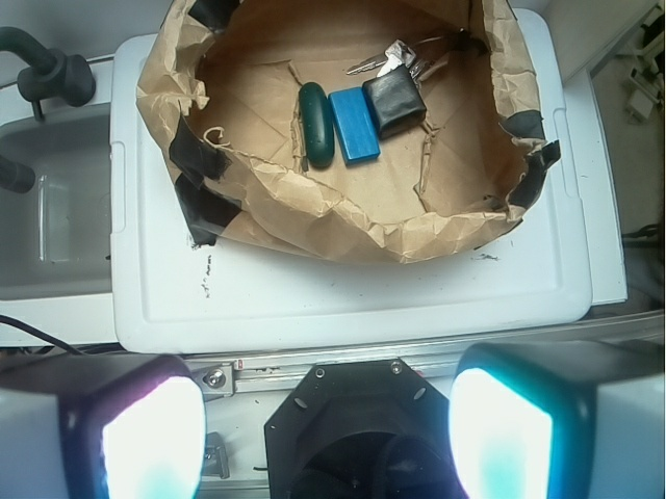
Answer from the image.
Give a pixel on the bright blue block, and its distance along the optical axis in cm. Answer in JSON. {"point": [354, 124], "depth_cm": 28.7}
